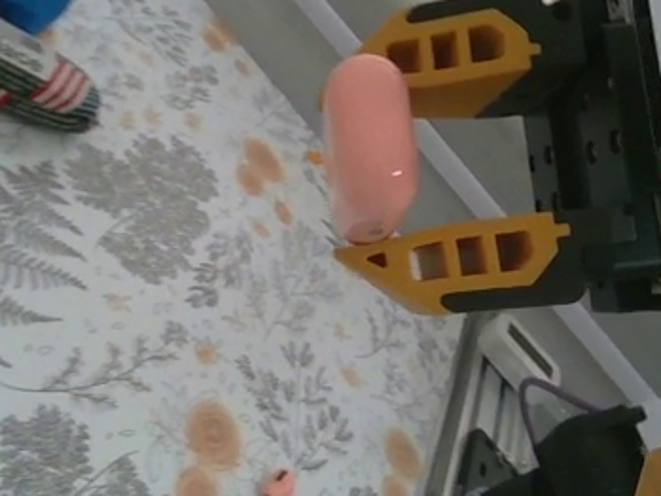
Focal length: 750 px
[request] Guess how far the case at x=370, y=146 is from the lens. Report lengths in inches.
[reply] 7.3
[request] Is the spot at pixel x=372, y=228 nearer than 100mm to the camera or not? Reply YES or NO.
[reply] NO
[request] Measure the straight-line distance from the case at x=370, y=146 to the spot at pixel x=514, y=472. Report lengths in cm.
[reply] 53.2
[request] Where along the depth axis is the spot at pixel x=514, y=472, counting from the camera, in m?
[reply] 0.650
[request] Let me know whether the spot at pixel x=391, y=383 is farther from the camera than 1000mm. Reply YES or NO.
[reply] NO
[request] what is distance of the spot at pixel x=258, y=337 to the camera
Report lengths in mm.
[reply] 503
